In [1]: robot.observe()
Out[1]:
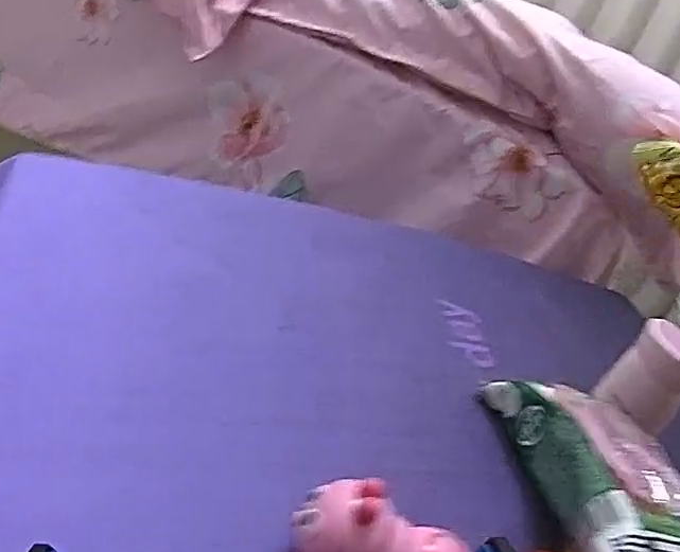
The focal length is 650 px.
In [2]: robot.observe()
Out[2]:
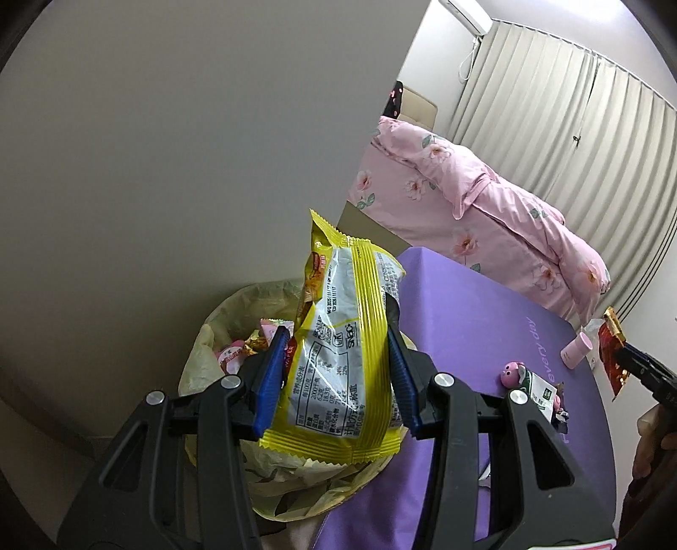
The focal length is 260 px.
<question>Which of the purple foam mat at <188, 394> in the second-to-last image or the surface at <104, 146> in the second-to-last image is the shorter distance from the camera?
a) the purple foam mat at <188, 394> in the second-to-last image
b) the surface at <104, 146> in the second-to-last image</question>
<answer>a</answer>
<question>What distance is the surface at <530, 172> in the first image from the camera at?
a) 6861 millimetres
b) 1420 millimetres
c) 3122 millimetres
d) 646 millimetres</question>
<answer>d</answer>
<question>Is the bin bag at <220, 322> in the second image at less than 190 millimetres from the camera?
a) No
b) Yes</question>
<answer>a</answer>
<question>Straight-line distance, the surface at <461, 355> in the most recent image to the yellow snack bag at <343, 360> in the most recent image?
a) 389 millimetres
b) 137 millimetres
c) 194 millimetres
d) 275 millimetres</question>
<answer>d</answer>
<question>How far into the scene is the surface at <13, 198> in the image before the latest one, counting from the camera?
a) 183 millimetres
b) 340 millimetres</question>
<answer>b</answer>
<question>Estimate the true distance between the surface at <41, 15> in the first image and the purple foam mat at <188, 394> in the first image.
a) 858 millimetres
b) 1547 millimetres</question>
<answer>a</answer>
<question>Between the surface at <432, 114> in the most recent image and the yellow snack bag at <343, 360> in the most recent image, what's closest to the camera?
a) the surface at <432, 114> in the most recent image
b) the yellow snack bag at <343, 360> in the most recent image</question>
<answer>b</answer>
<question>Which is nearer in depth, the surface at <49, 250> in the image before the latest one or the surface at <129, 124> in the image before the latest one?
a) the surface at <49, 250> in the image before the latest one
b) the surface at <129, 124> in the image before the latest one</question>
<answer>a</answer>
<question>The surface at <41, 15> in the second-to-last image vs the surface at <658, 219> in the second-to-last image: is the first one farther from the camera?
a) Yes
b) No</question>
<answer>a</answer>
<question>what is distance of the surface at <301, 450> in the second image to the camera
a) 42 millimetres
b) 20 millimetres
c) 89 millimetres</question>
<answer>c</answer>
